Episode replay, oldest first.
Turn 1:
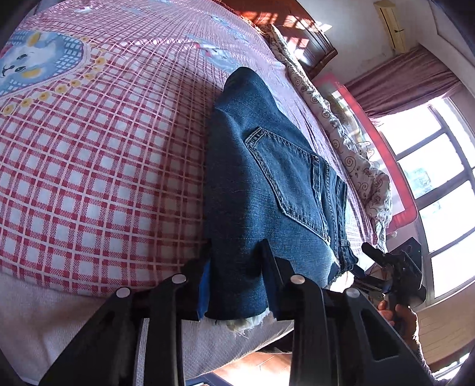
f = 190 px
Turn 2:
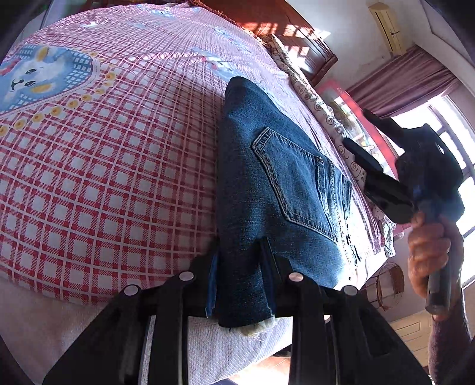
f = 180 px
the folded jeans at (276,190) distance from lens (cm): 14
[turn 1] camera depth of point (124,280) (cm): 7
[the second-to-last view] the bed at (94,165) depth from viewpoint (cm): 8
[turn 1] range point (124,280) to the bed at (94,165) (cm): 7
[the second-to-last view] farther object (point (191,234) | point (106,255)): point (191,234)
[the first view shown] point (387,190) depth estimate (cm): 70
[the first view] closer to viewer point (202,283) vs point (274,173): point (202,283)
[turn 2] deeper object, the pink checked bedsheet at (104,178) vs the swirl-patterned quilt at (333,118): swirl-patterned quilt
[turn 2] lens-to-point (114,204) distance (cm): 8
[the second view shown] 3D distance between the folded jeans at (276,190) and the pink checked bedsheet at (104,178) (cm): 12
